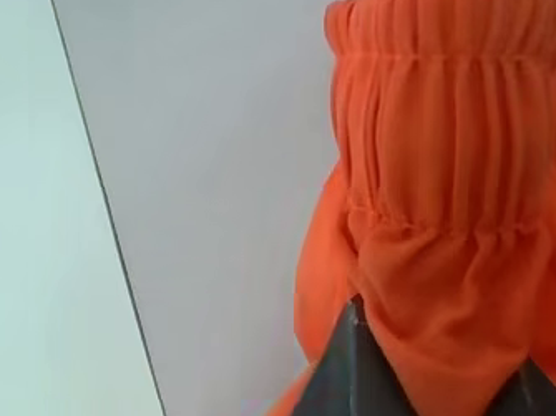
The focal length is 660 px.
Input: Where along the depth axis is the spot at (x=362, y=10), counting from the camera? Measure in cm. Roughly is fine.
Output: 7
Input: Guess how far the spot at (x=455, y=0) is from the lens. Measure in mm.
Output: 67
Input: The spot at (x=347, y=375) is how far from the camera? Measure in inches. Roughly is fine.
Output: 3
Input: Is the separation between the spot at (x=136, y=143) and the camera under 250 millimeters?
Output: no
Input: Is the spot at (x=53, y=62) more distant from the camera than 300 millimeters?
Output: yes
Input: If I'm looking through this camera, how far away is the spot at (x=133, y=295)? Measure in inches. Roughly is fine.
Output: 12
